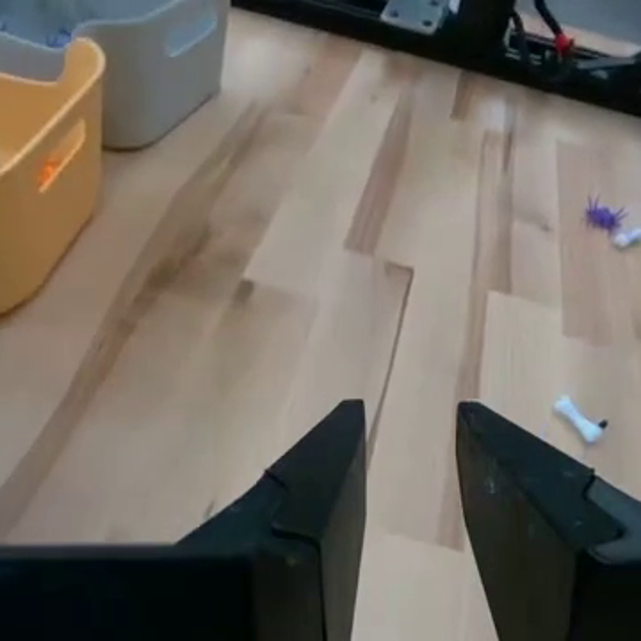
In which direction and by how much should the end effector translate sideways to align with the small white bone seen at 588,428? Answer in cm.
Right 9.8 centimeters.

If you want to line up with the small purple spider seen at 602,219, is it a left or a right move?
Right.

Compute the distance along the gripper's forward axis from the finger tips to the small purple spider seen at 602,219. Answer in cm.
About 30.1 centimeters.

In the approach direction, what's the distance between the fingertips and the small white bone seen at 588,428? Answer in cm.
About 14.5 centimeters.

